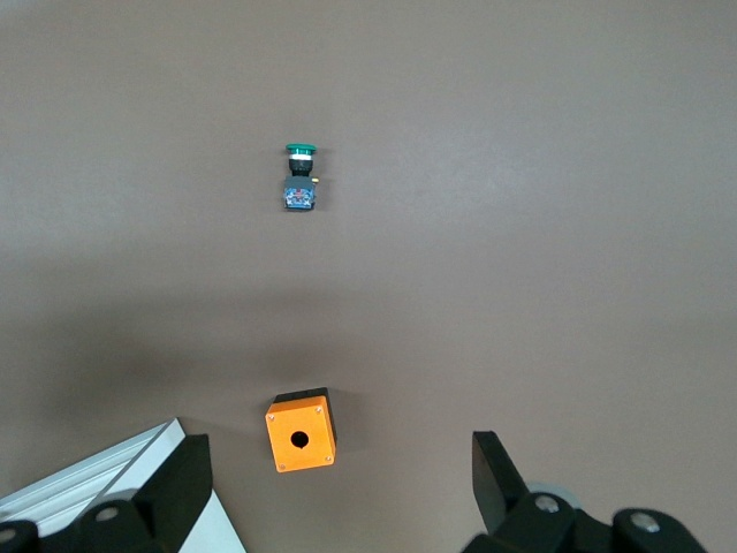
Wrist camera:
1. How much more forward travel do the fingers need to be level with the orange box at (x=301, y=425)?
36.8 cm
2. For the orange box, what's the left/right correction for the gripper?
left: 7.2 cm
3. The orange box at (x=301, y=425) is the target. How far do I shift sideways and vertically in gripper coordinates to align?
left: 7.2 cm, down: 16.5 cm
